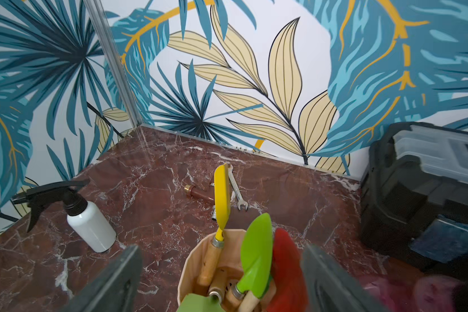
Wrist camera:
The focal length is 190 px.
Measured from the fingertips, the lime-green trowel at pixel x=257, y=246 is 194 mm away.
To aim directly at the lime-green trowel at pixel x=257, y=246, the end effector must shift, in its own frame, down.
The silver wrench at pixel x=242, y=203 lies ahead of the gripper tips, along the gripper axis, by 294 mm.
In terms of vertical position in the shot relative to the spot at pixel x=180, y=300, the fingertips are further up.
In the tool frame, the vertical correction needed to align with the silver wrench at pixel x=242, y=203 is 235 mm down.
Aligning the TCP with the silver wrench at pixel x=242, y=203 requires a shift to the right.
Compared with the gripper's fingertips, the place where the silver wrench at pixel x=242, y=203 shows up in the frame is higher.
